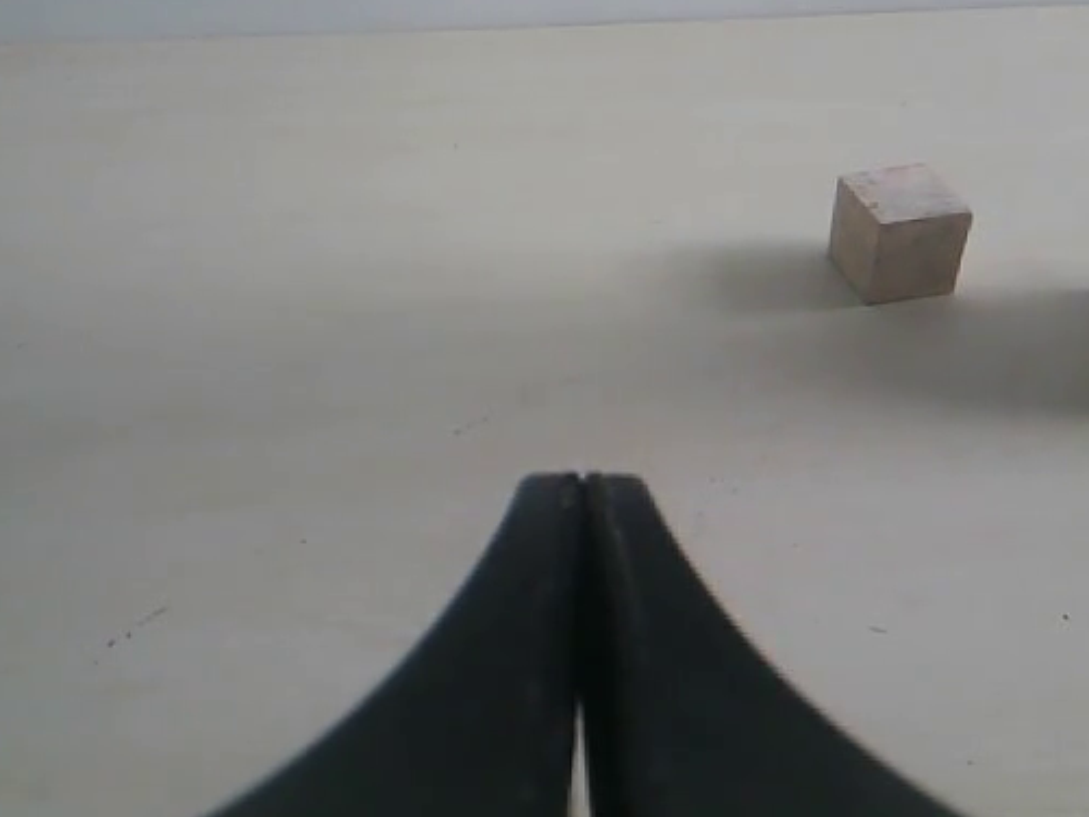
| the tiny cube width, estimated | 55 mm. |
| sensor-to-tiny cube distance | 416 mm. |
